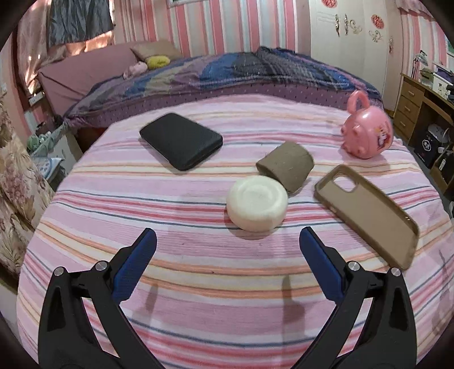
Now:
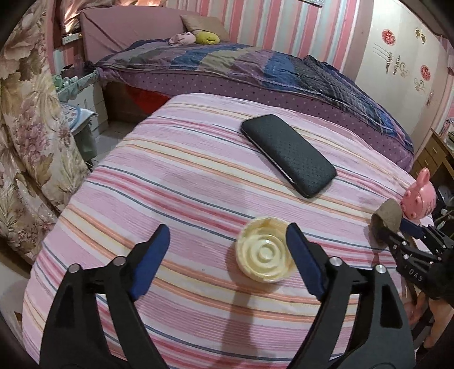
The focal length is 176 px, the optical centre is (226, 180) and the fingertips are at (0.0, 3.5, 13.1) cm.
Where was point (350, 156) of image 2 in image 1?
[252, 118]
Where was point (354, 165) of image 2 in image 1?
[256, 124]
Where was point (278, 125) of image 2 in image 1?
[170, 119]
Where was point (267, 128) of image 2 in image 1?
[158, 126]
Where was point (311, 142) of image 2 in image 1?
[204, 121]
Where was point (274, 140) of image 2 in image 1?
[162, 132]
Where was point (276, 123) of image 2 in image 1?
[168, 118]
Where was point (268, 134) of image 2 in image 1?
[158, 130]
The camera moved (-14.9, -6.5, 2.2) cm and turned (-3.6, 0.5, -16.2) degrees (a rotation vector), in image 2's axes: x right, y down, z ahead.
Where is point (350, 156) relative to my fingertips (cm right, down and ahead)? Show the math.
In image 1: (252, 118)
Lens distortion: too large to triangulate
Depth ≈ 25.9 cm
Right of the camera ≈ 22.3 cm
Down from the camera ≈ -4.4 cm
From the fingertips = (right, down, depth) - fingertips = (22.3, -4.4, 25.9) - (0.0, 3.5, 13.1) = (22.3, -7.9, 12.8) cm
If I closed now, would that point be between the fingertips? no
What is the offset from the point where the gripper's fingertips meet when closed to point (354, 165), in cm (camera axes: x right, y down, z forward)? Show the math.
In image 1: (256, 124)
Lens distortion: too large to triangulate
Depth ≈ 24.8 cm
Right of the camera ≈ 22.5 cm
Down from the camera ≈ -2.6 cm
From the fingertips = (right, down, depth) - fingertips = (22.5, -2.6, 24.8) - (0.0, 3.5, 13.1) = (22.5, -6.1, 11.7) cm
If I closed now, would that point be between the fingertips? no
